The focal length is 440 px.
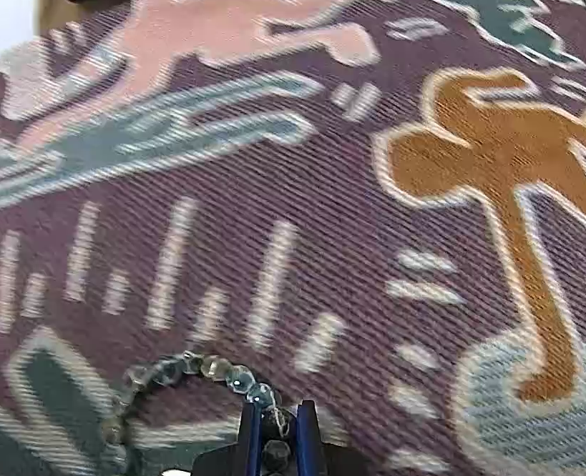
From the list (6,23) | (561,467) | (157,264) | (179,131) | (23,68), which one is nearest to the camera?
(561,467)

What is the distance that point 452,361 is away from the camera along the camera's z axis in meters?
0.132

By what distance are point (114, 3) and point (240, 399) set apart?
0.497 m

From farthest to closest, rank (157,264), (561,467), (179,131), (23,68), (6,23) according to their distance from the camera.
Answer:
1. (6,23)
2. (23,68)
3. (179,131)
4. (157,264)
5. (561,467)

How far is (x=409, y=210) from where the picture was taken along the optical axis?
17.3 centimetres

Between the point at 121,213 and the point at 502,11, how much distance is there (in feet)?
0.998

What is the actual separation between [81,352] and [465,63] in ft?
0.837

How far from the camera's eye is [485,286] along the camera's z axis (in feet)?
0.486

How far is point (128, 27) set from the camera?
303 mm

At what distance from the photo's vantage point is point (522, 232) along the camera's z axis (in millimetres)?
160

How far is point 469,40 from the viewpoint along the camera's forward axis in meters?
0.256

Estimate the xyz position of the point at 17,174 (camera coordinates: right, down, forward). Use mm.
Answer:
(-163, -44, 225)

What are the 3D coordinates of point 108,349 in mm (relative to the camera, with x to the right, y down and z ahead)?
(-68, 40, 148)

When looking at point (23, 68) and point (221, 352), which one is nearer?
point (221, 352)

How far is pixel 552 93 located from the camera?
218 millimetres

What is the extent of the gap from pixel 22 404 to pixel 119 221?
0.295 feet

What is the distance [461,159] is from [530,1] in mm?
229

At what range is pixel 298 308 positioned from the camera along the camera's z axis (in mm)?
150

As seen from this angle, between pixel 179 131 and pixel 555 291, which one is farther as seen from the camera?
pixel 179 131

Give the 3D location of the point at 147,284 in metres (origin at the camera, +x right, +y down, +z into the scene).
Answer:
(-0.056, 0.017, 0.163)

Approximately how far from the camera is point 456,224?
16.7 cm

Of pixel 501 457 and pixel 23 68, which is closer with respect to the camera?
pixel 501 457

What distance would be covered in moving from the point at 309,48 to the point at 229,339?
0.647 ft
